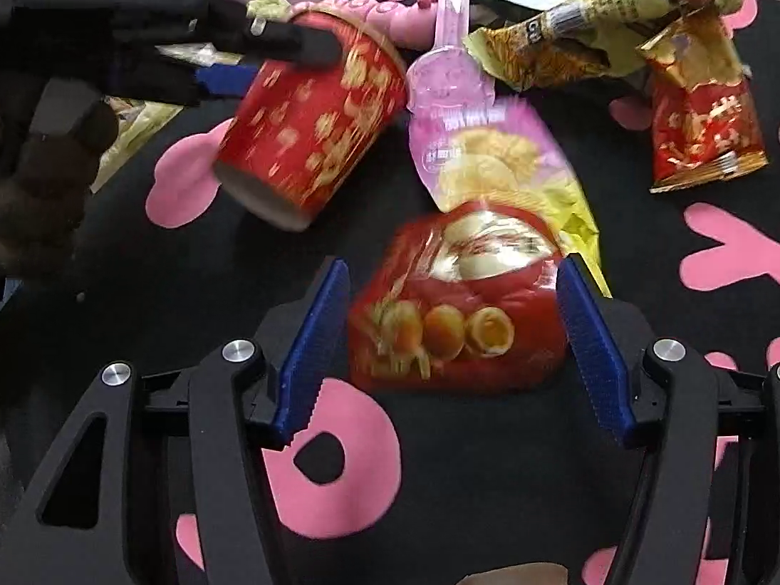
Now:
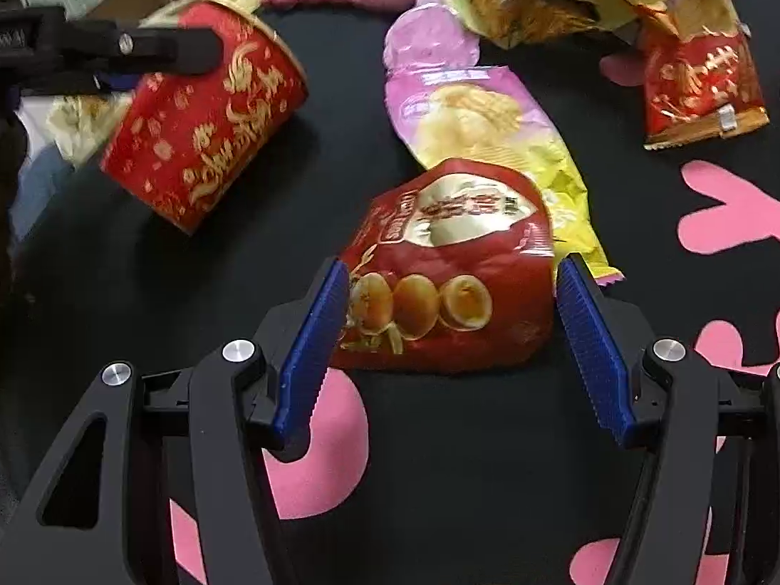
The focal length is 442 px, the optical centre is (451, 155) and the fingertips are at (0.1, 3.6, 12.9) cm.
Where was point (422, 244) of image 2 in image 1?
[450, 278]
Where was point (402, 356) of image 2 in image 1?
[430, 380]
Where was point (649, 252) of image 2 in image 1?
[653, 290]
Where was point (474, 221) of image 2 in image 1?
[497, 258]
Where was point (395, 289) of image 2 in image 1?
[425, 318]
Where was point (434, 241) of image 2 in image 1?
[462, 275]
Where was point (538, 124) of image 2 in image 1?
[553, 167]
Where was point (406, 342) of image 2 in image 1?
[433, 367]
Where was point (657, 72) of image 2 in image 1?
[664, 120]
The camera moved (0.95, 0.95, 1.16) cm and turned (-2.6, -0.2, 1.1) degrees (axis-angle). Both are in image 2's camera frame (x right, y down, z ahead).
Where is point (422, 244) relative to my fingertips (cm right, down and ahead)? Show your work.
Same point in image 1: (450, 278)
Lens distortion: small
Without the rotation = (450, 278) rotated by (2.6, 0.2, -1.1) degrees = (454, 257)
Disparity in x = 454 − 422 = 32 px
Pixels from centre = 454 − 451 = 3 px
Depth = (focal length × move right − pixels from centre × move ahead) ÷ disparity = (442 × 0.95 − 3 × 1.16) ÷ 32 = (419.9 − 3.48) ÷ 32 = 416.42 ÷ 32 = 13.0 cm
Right of the camera = (x − centre x) × depth ÷ focal length = (422 − 451) × 13.0 ÷ 442 = -0.9 cm
Down from the camera = (y − centre y) × depth ÷ focal length = (244 − 155) × 13.0 ÷ 442 = 2.6 cm
From the fingertips = (right, down, depth) − fingertips = (-0.9, 2.6, 13.0) − (0.1, 3.6, 12.9) = (-1.0, -1.0, 0.1) cm
If I closed now, would that point be between the fingertips? yes
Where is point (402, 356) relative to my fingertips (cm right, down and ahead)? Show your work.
Same point in image 1: (430, 380)
Lens distortion: large, but it mostly cancels out here
Without the rotation = (430, 380) rotated by (2.6, 0.2, -1.1) degrees = (436, 356)
Disparity in x = 436 − 402 = 34 px
Pixels from centre = 436 − 451 = -15 px
Depth = (focal length × move right − pixels from centre × move ahead) ÷ disparity = (442 × 0.95 − (-15) × 1.16) ÷ 34 = (419.9 − (-17.4)) ÷ 34 = 437.3 ÷ 34 = 12.9 cm
Right of the camera ≈ -1.5 cm
Down from the camera ≈ 6.4 cm
From the fingertips = (right, down, depth) − fingertips = (-1.5, 6.4, 12.9) − (0.1, 3.6, 12.9) = (-1.6, 2.8, 0.0) cm
If I closed now, would that point be between the fingertips? no
